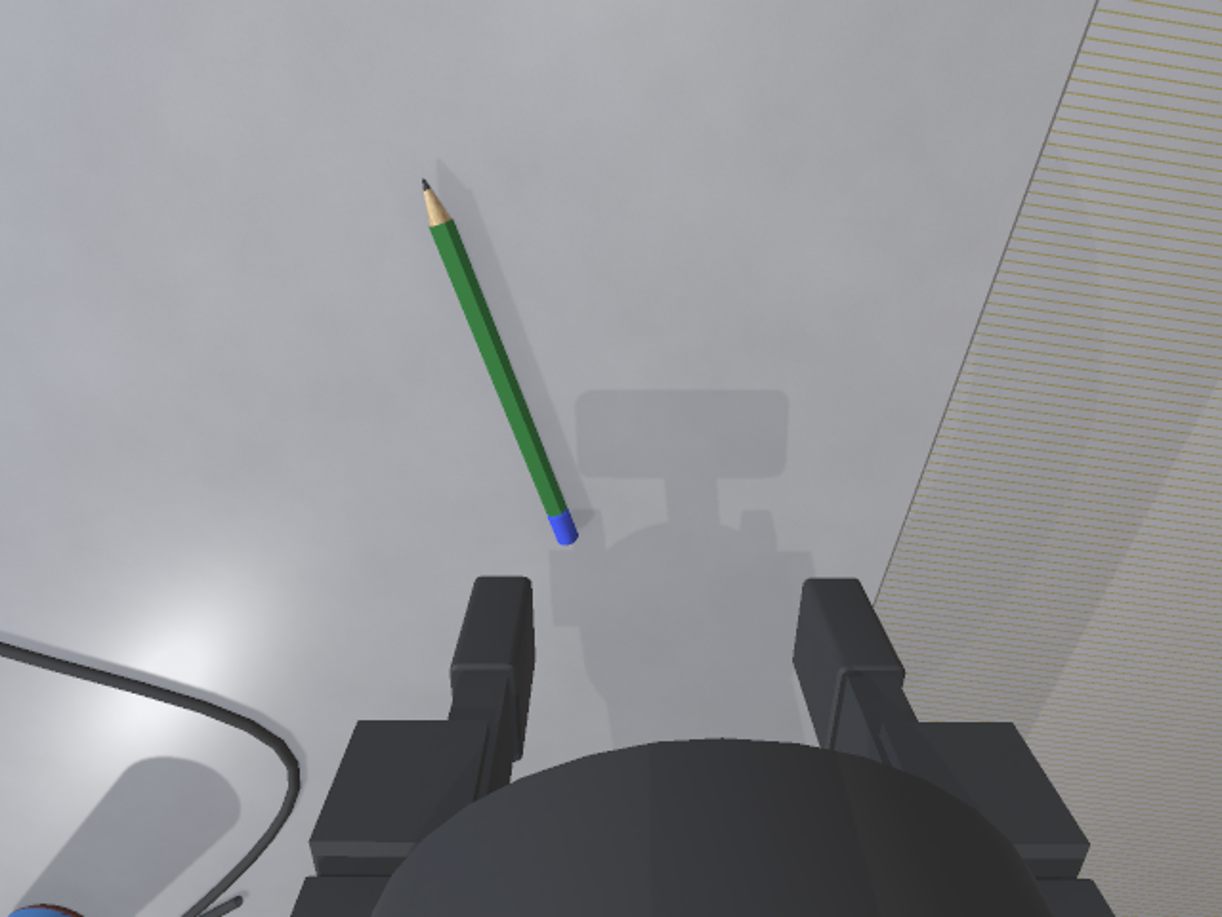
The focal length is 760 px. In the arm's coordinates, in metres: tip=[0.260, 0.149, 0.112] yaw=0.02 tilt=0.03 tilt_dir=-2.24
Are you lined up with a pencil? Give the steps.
Pencil: pixel (499, 365)
Where the gripper would land: (645, 343)
Offset right in the image ≈ -0.053 m
Offset up in the image ≈ -0.006 m
Image right, in the arm's axes = (cos(yaw), sin(yaw)) = (cos(0.02), sin(0.02)) = (1.000, 0.020)
Image up, in the arm's axes = (-sin(yaw), cos(yaw)) = (-0.020, 1.000)
Move = offset right · image right + offset up · image up = -0.053 · (1.000, 0.020) + (-0.006) · (-0.020, 1.000) = (-0.053, -0.007) m
New position = tip + move = (0.260, 0.149) + (-0.053, -0.007) = (0.207, 0.142) m
Distance to move = √((-0.053)² + (-0.007)²) = 0.053 m
Lined up (within 0.02 m)? 0.053 ≥ 0.02, so no
